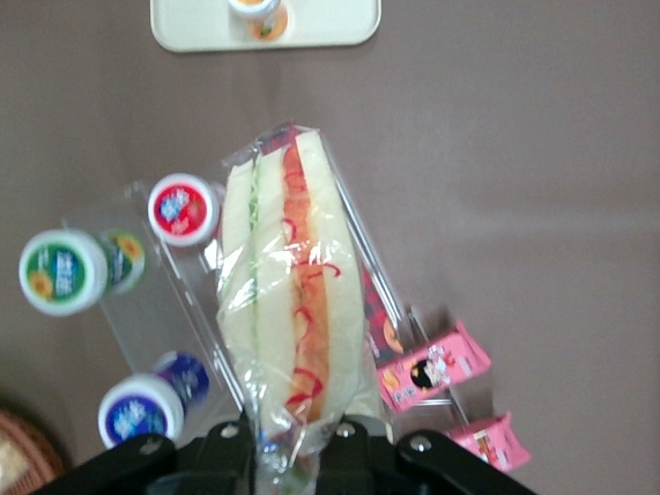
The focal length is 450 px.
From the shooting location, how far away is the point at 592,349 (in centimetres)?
52.3

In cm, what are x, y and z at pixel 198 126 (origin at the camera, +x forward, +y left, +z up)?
(52.5, 15.6, 14.4)

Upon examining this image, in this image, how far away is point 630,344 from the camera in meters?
0.52

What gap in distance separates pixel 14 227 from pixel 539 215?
63.3 centimetres

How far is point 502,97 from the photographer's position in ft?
1.67

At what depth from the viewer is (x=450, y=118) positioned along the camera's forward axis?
0.51m

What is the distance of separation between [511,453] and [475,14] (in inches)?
19.17

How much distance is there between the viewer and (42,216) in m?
0.54

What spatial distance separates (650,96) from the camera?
0.50 m

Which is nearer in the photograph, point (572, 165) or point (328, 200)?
point (328, 200)

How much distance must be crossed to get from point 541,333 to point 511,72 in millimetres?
307

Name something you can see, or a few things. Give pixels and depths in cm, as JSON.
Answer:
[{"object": "sandwich", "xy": [290, 297], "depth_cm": 13.5}]

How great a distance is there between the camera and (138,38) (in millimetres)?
521

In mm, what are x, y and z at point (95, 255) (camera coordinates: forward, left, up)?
(310, 164, -5)

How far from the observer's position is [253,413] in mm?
122

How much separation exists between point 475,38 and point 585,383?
42.4 cm

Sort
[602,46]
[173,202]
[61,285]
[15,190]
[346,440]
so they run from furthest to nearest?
[15,190] > [602,46] > [173,202] > [61,285] > [346,440]

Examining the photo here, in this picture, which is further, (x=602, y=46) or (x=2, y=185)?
(x=2, y=185)
